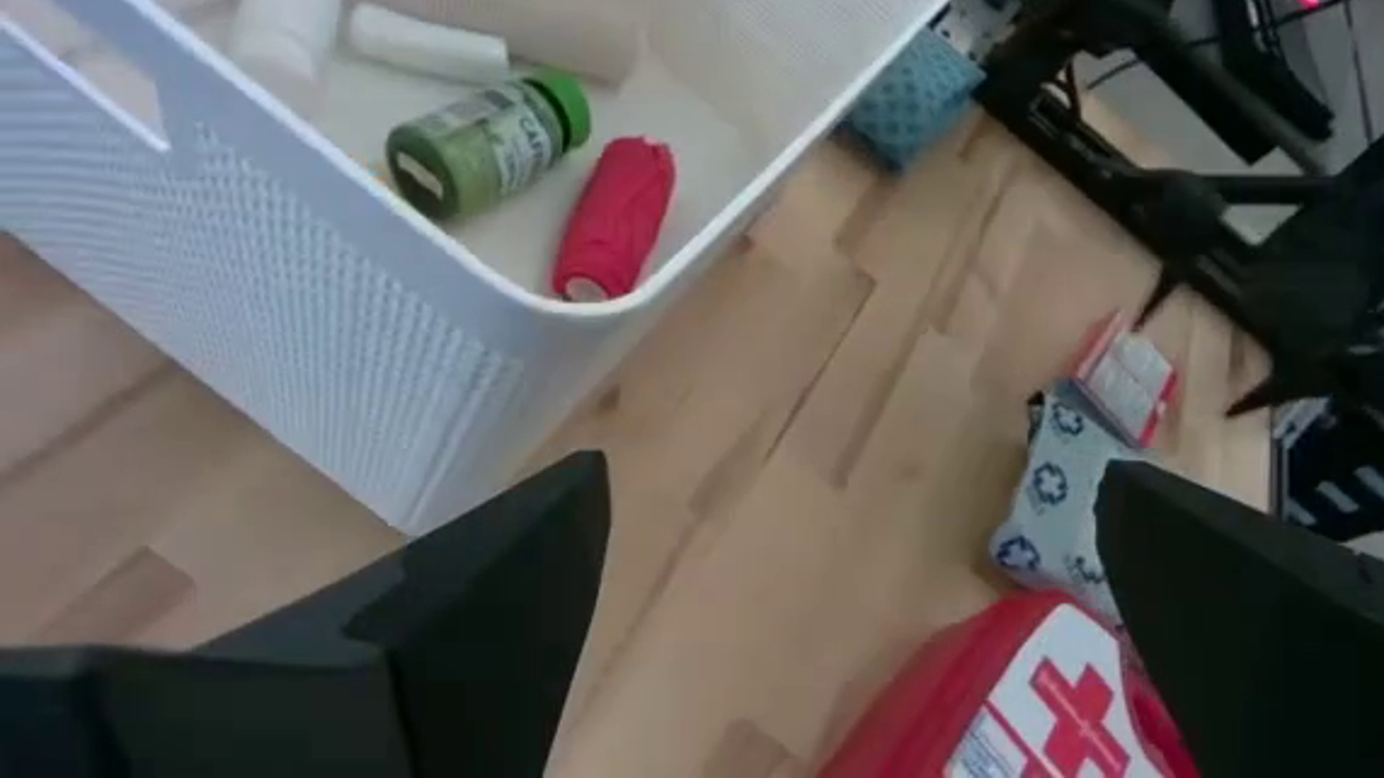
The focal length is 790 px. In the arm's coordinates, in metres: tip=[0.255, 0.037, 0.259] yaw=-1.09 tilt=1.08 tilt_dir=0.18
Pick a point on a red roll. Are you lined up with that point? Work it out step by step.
Red roll: at (612, 216)
Going straight down, the gripper lands at: (476, 773)
Offset right in the image: about 0.000 m
Offset up in the image: about 0.251 m
Image right, in the arm's axes = (cos(yaw), sin(yaw)) = (cos(-1.09), sin(-1.09)) = (0.462, -0.887)
Image up, in the arm's axes = (-sin(yaw), cos(yaw)) = (0.887, 0.462)
Move = offset right * image right + offset up * image up = 0.000 * (0.462, -0.887) + 0.251 * (0.887, 0.462) = (0.223, 0.116) m
Target = tip + move = (0.255, 0.037) + (0.223, 0.116) = (0.478, 0.153) m
Distance to move = sqrt(0.223^2 + 0.116^2) = 0.251 m
Lined up (within 0.02 m)? 0.251 >= 0.02, so no
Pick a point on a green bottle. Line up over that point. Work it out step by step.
Green bottle: at (483, 141)
Going straight down, the gripper lands at: (476, 773)
Offset right in the image: about -0.070 m
Offset up in the image: about 0.262 m
Image right, in the arm's axes = (cos(yaw), sin(yaw)) = (cos(-1.09), sin(-1.09)) = (0.462, -0.887)
Image up, in the arm's axes = (-sin(yaw), cos(yaw)) = (0.887, 0.462)
Move = offset right * image right + offset up * image up = -0.070 * (0.462, -0.887) + 0.262 * (0.887, 0.462) = (0.200, 0.183) m
Target = tip + move = (0.255, 0.037) + (0.200, 0.183) = (0.455, 0.220) m
Distance to move = sqrt(0.200^2 + 0.183^2) = 0.271 m
Lined up already (within 0.02 m)? 0.271 >= 0.02, so no
